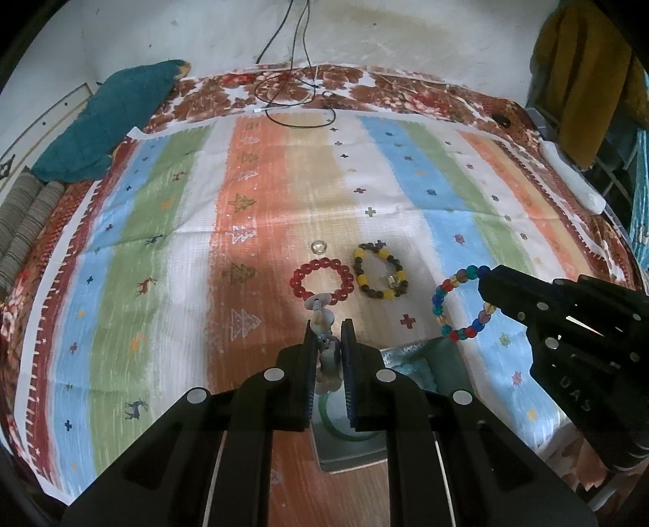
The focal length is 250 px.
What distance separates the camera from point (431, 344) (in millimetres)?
212

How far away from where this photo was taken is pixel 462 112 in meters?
0.728

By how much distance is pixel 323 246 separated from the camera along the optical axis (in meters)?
0.337

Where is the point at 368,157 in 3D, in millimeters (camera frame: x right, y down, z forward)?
(82, -227, 475)

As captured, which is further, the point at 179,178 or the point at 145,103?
the point at 145,103

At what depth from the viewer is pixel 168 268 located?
28.8 centimetres

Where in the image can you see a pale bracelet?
[323, 312]

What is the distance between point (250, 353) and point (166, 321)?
0.115 metres

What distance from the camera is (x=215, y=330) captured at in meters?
0.248

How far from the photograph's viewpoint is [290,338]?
0.258 metres

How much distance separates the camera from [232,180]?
0.397 m

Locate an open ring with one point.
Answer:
[463, 302]

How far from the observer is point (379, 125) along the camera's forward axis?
576 mm

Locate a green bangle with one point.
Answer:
[348, 438]

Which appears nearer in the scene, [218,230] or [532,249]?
[218,230]

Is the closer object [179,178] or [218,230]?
[218,230]

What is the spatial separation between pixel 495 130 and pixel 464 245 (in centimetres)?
78.2

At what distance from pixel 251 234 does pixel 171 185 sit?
0.742 feet

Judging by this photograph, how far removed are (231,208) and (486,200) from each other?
1.653 feet

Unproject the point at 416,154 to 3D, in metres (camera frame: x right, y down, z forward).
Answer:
(0.202, -0.260, 0.508)
